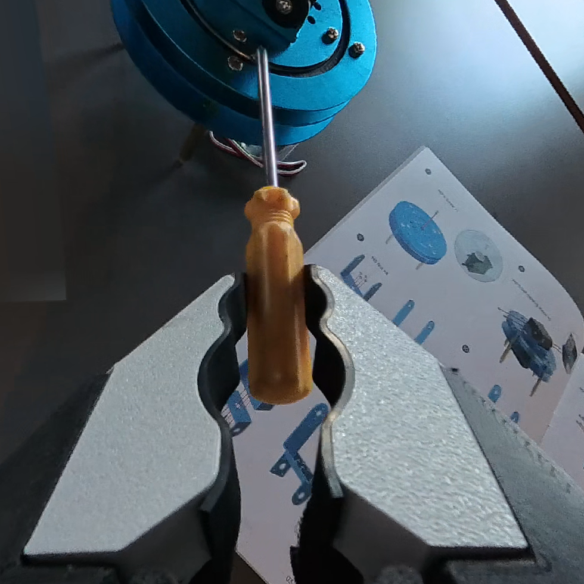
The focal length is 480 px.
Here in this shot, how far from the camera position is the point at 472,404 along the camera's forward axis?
8.7 centimetres

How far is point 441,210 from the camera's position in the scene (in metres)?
0.347

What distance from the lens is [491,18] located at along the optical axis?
458 millimetres

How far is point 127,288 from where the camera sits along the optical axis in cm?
22.8

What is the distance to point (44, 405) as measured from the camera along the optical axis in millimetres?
197

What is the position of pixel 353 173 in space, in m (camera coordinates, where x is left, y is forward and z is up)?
(-0.040, 0.320, 0.077)

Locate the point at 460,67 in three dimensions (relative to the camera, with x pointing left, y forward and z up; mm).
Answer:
(-139, 411, 185)

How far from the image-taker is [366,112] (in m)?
0.342

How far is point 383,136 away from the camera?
1.128 feet

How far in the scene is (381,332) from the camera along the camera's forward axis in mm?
107

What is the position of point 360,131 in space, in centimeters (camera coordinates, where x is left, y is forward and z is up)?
(-4.6, 33.4, 10.8)

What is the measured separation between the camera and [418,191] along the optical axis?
344mm
